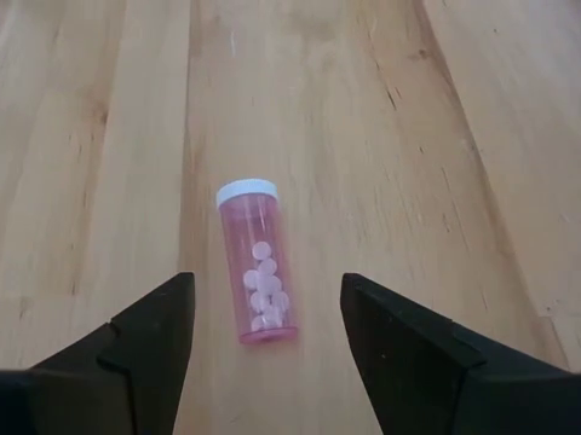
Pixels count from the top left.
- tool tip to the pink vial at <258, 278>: 2 in
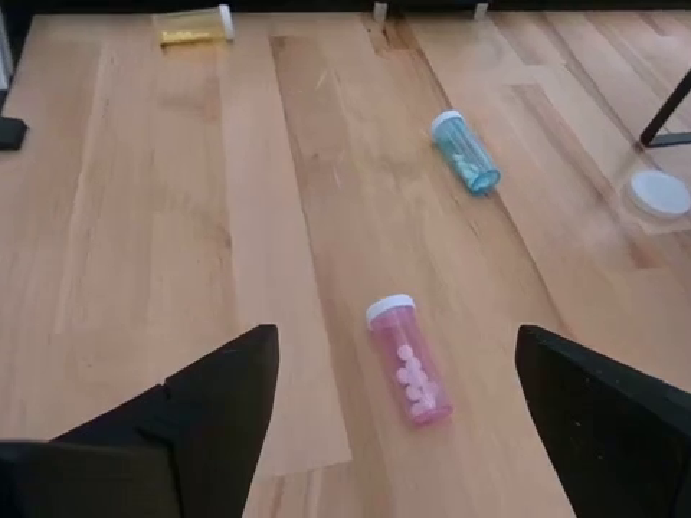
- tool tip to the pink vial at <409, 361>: 5 in
